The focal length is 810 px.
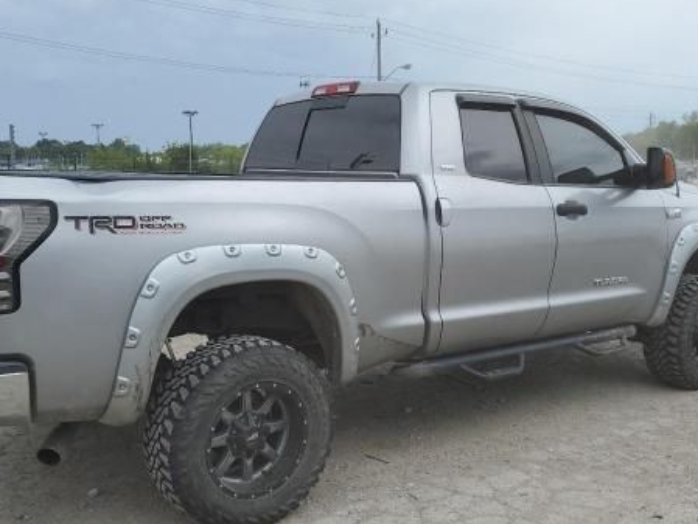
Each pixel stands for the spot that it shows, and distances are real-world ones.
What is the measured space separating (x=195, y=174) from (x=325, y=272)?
67 centimetres

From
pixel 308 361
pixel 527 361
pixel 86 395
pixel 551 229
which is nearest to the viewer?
pixel 86 395

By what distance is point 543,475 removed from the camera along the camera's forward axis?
13.0 feet

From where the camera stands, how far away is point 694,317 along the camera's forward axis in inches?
206

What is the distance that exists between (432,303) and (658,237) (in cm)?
194

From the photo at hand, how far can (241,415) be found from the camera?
3.24m

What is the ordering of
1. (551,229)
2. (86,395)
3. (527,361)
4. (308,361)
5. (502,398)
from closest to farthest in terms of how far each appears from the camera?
(86,395) → (308,361) → (551,229) → (502,398) → (527,361)

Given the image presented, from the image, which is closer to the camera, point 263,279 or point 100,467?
point 263,279

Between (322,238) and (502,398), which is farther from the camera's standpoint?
(502,398)

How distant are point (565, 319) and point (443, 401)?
1.03m

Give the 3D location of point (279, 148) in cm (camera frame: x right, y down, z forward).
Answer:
(-42, -68, 487)

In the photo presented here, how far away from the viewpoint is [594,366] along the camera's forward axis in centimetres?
614

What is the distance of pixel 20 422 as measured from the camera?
2.88m

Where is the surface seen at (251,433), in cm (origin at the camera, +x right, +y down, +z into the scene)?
(-40, 69, 326)

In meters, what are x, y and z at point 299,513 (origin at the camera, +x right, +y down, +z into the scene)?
(-0.22, 1.11, 3.51)

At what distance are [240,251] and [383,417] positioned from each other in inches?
81.8

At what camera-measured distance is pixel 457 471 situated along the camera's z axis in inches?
157

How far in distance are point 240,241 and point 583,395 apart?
3106 mm

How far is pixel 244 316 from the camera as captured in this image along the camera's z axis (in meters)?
3.75

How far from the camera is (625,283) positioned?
16.0 feet

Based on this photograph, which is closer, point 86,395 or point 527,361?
point 86,395

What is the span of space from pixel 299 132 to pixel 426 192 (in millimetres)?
1175

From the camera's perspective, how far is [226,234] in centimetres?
314
